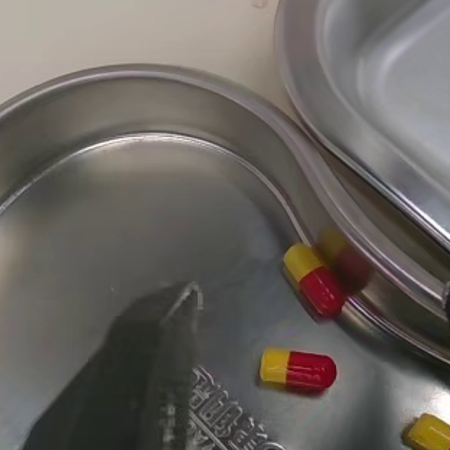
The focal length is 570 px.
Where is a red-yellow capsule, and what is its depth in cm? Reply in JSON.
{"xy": [309, 372], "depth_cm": 12.8}
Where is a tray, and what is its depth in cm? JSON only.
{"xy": [117, 182], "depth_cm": 15.7}
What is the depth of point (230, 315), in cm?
14.5
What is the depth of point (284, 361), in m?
0.130
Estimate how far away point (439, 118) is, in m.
0.163
